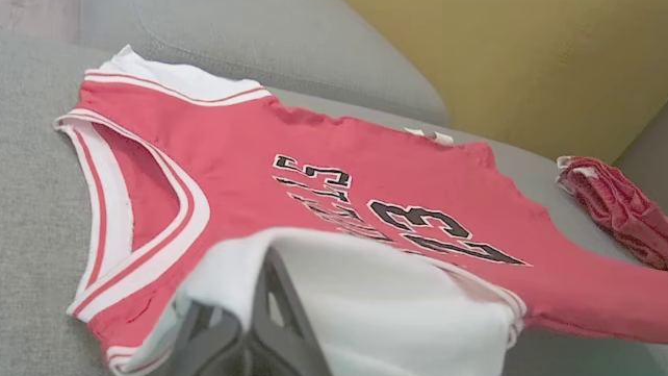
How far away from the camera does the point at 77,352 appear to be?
0.642ft

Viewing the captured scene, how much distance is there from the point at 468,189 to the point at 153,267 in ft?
1.071

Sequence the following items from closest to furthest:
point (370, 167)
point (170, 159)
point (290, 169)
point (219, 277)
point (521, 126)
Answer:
point (219, 277) → point (170, 159) → point (290, 169) → point (370, 167) → point (521, 126)

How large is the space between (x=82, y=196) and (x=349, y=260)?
197mm

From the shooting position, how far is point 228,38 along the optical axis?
68.8 cm

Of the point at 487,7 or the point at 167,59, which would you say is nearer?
the point at 167,59

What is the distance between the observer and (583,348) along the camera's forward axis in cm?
37.6

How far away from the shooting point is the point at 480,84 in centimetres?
92.6

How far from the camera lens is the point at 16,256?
0.214m

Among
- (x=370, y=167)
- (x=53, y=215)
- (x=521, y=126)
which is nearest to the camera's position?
(x=53, y=215)

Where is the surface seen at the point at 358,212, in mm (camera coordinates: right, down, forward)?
(16, 18, 361)

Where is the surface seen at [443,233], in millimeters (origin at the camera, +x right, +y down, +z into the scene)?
(78, 34, 386)

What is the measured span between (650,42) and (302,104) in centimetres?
60.4

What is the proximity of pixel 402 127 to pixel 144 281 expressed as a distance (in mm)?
407

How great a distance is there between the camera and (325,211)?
0.340 m

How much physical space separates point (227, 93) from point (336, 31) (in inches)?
19.22

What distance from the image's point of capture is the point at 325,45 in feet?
2.622

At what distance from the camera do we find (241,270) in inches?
3.61

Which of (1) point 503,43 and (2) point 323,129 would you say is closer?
(2) point 323,129

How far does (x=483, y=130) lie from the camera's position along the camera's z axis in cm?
91.6

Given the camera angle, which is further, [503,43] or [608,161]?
[608,161]

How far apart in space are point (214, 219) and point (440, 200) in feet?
0.725

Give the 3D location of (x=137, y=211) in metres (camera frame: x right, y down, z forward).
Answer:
(-0.108, 0.013, 0.267)
